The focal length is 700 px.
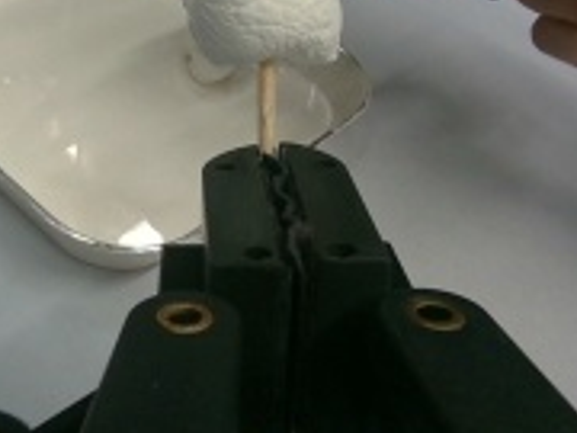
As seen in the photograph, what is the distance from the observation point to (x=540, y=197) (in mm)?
294

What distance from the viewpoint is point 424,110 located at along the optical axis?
307 mm

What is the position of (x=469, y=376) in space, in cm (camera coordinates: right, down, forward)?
(1.6, 1.5, 6.7)

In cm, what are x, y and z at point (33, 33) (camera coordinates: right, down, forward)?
(-9.7, -7.0, 25.3)

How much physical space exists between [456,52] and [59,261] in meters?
0.231

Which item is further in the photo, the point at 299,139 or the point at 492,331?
the point at 299,139

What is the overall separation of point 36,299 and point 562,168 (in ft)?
0.752

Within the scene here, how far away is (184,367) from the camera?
66 mm

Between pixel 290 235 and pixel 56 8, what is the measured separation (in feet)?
0.721

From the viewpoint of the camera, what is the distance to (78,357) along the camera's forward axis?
0.180 metres

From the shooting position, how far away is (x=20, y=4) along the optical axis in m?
0.261

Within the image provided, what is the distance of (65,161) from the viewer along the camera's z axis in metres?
0.219

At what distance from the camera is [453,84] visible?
1.079ft

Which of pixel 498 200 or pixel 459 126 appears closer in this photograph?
pixel 498 200

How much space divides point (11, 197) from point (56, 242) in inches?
0.76

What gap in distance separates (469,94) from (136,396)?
292 millimetres

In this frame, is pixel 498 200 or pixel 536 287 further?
pixel 498 200

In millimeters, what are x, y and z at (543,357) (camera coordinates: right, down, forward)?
(81, 45, 239)

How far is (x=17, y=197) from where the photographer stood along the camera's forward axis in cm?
18.7

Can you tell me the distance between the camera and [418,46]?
341mm

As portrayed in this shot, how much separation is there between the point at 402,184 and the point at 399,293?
7.62 inches

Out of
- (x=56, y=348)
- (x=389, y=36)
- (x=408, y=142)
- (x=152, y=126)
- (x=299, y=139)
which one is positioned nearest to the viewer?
(x=56, y=348)

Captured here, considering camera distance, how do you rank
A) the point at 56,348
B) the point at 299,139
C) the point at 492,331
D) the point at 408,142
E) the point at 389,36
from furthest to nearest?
the point at 389,36
the point at 408,142
the point at 299,139
the point at 56,348
the point at 492,331
